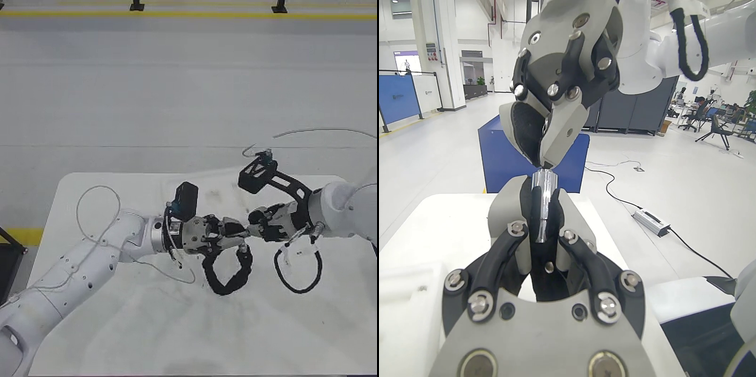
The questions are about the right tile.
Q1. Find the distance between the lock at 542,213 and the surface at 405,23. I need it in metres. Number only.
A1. 7.41

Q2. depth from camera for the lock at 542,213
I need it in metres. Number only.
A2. 0.11

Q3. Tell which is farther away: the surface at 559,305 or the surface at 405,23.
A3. surface at 405,23

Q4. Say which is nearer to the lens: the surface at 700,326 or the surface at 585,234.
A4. surface at 585,234

